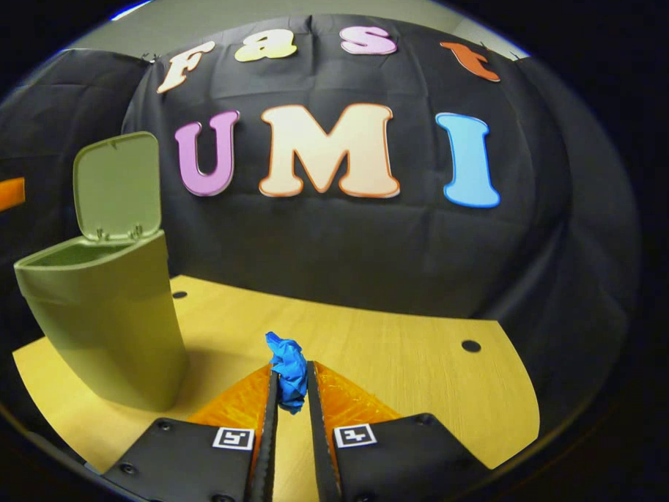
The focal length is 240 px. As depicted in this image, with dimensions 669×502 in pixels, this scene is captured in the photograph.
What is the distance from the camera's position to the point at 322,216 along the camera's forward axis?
0.590m

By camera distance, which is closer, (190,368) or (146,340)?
(146,340)

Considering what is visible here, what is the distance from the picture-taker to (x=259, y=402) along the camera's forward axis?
0.271 ft

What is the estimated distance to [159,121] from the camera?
0.576 metres

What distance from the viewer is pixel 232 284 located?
0.686 m

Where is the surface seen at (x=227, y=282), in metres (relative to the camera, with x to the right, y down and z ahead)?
(-0.339, 0.114, 0.686)

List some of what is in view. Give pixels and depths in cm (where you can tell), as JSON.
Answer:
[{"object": "wooden table", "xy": [409, 372], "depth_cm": 38.6}, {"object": "blue crumpled paper", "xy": [290, 365], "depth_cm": 12.5}, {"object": "green bin", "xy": [108, 321]}]

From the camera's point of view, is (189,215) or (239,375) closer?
(239,375)

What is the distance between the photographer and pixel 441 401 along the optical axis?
30.2cm

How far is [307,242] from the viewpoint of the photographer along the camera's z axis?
2.008 ft

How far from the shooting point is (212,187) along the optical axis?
2.003 ft

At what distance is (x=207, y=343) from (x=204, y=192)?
1.646ft

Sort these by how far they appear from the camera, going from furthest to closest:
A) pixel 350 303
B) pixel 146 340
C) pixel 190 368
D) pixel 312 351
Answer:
pixel 350 303 → pixel 312 351 → pixel 190 368 → pixel 146 340

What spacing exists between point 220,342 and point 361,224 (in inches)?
17.75

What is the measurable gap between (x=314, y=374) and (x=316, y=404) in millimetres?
32

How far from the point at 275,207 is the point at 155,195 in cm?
33.6

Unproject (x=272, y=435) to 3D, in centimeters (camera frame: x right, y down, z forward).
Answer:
(-1.9, 7.7, 5.8)

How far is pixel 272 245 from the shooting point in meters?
0.630
